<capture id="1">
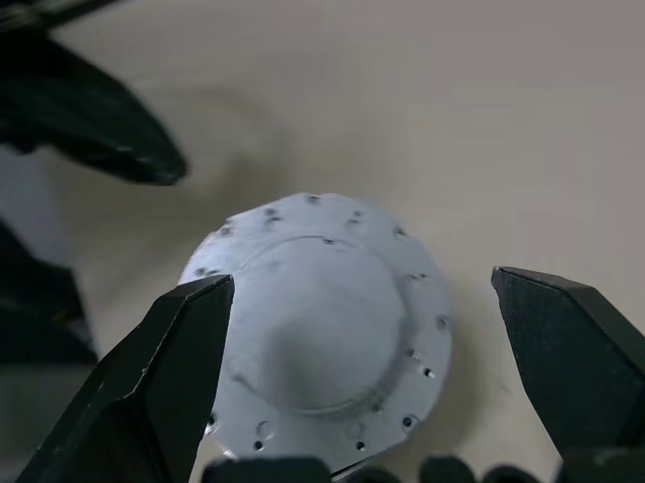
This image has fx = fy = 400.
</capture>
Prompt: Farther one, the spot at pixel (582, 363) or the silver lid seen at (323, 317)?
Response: silver lid seen at (323, 317)

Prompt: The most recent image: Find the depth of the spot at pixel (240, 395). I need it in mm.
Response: 112

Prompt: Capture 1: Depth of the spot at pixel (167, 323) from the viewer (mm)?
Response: 69

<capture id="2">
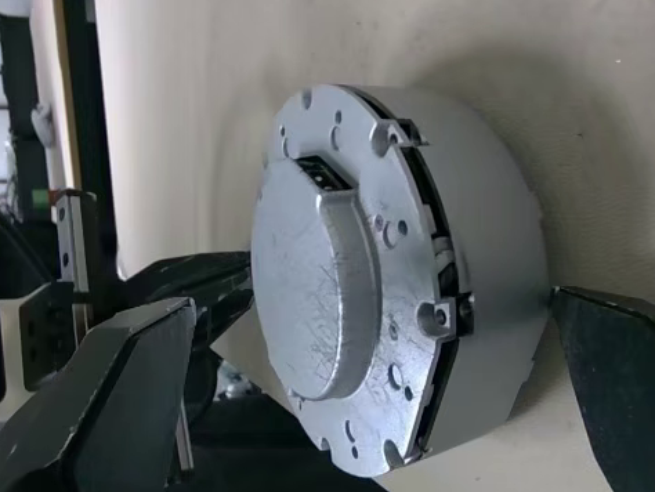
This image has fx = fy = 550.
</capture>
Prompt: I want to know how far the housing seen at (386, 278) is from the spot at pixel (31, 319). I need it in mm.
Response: 131

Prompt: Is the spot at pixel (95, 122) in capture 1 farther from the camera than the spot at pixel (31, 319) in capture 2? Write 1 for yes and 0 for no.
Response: 0

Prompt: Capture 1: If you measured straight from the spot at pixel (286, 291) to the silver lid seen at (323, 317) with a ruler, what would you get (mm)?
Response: 13

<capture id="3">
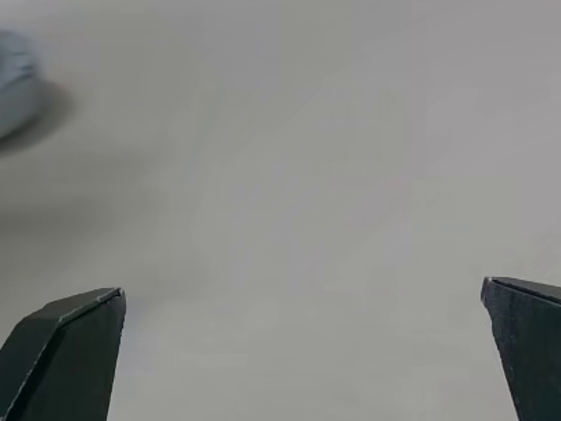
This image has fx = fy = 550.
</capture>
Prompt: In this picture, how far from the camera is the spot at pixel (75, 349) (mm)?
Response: 76

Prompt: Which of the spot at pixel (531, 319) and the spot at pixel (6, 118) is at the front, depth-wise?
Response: spot at pixel (531, 319)

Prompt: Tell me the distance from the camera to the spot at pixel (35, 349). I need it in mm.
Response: 68

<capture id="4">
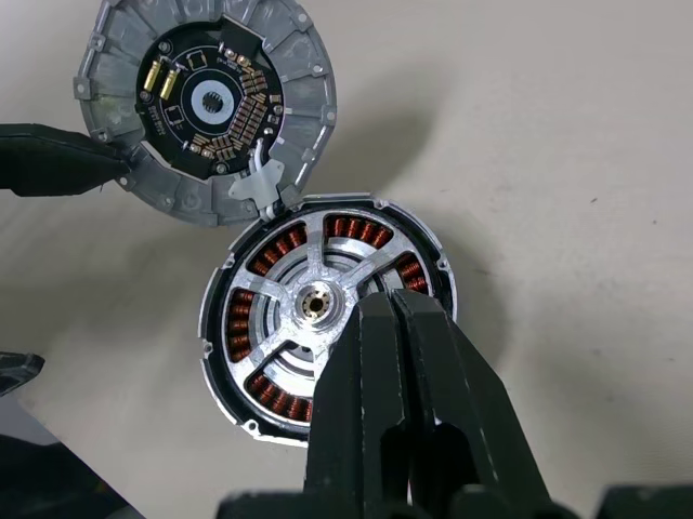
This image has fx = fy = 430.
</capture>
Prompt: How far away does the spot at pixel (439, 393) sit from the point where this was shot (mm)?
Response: 64

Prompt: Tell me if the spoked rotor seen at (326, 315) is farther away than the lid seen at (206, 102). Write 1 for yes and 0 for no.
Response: 0

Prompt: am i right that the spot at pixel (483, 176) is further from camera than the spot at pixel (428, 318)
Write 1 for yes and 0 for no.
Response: 1

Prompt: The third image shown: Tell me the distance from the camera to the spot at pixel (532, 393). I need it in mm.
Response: 88

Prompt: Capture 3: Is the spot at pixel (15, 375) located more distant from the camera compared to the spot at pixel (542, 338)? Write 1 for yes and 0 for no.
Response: 0

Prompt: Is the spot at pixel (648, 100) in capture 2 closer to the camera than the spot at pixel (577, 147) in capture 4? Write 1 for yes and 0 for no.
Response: 1

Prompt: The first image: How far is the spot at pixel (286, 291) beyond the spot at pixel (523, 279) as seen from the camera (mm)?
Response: 30

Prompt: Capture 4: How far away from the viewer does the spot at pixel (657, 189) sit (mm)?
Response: 172

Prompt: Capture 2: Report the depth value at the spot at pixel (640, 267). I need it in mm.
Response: 97

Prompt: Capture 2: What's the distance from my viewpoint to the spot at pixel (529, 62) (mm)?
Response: 109

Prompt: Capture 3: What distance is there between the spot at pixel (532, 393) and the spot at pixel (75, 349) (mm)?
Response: 72

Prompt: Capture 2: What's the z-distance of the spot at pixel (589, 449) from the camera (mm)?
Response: 108

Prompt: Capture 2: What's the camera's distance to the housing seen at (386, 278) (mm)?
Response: 101

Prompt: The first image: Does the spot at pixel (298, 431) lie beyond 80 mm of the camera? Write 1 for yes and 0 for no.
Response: 1

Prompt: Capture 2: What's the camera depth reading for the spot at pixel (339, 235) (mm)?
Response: 102

